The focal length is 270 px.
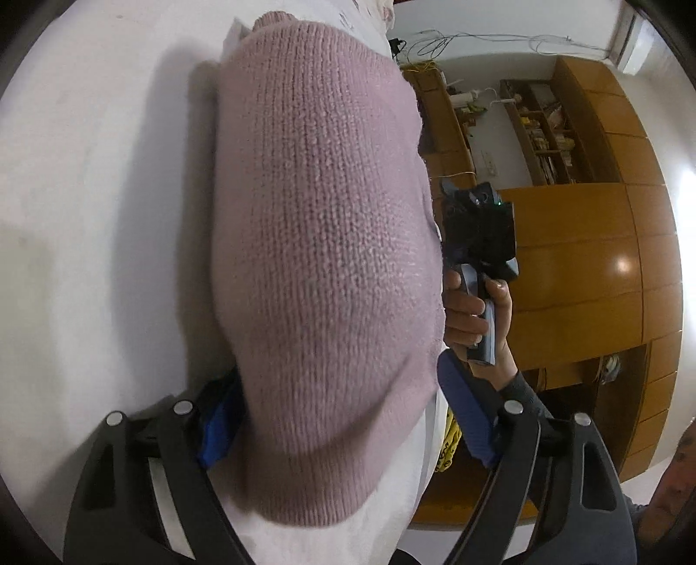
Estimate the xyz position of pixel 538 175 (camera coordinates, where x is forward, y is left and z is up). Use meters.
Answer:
(1.646, -1.542, 0.896)

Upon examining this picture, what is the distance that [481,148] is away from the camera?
1.919m

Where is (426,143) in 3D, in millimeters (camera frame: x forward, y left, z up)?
(1574, -519, 962)

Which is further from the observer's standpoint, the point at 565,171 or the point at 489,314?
the point at 565,171

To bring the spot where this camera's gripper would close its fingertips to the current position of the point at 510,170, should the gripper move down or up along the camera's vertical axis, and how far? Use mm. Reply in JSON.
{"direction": "up", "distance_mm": 1008}

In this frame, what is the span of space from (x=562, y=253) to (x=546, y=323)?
1.468 ft

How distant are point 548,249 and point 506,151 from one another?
1.105m

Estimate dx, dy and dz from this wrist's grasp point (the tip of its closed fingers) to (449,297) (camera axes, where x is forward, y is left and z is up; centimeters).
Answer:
(21.6, -13.5, 1.9)

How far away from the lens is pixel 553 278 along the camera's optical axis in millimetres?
1281

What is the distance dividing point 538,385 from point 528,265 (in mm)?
851

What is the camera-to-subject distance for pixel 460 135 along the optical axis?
1490 millimetres

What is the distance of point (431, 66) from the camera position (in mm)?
1490

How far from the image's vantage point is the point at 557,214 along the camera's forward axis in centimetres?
124.7

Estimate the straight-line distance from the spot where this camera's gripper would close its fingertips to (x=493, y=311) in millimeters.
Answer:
304

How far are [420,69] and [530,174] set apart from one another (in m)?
1.248

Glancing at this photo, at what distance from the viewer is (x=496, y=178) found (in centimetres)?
185.8

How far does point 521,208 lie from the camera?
1.347m

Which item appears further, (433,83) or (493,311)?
(433,83)

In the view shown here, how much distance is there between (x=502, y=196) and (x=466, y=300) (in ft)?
4.722

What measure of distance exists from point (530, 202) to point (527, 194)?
6.1 centimetres

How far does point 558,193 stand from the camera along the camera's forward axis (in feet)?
4.064

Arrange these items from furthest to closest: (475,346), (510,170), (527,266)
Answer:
1. (510,170)
2. (527,266)
3. (475,346)

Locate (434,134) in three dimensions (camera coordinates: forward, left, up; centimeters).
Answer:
(155.3, -58.2, 103.6)

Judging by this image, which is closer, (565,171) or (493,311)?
(493,311)

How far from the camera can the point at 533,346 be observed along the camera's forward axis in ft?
4.406

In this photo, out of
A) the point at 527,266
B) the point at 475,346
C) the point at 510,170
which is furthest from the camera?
the point at 510,170
